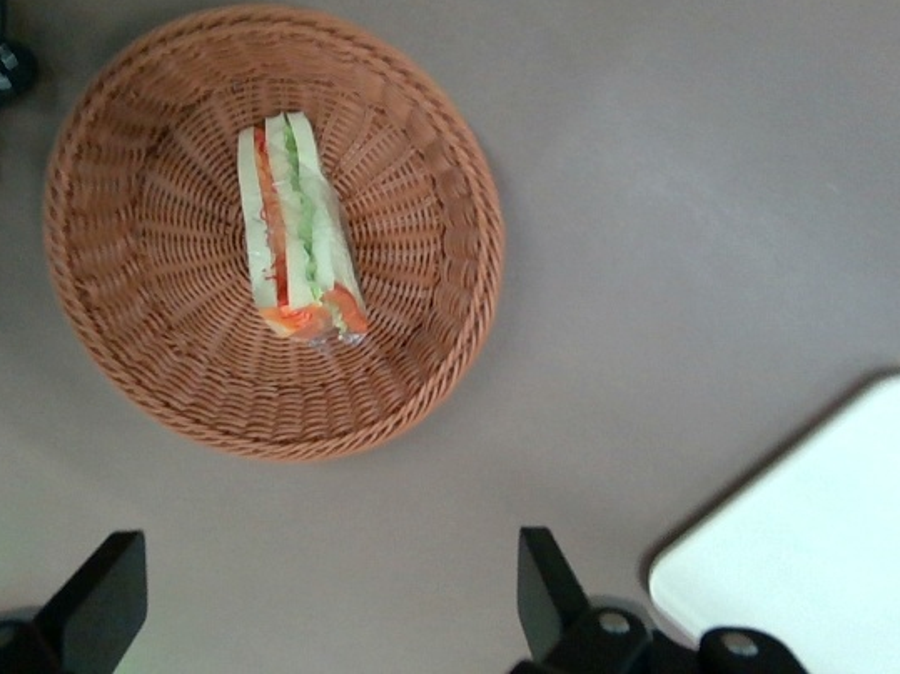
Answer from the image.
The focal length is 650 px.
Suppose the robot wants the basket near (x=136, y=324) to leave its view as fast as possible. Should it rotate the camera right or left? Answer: Right
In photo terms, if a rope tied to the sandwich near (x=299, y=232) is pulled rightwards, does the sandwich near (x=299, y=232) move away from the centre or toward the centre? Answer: Toward the centre
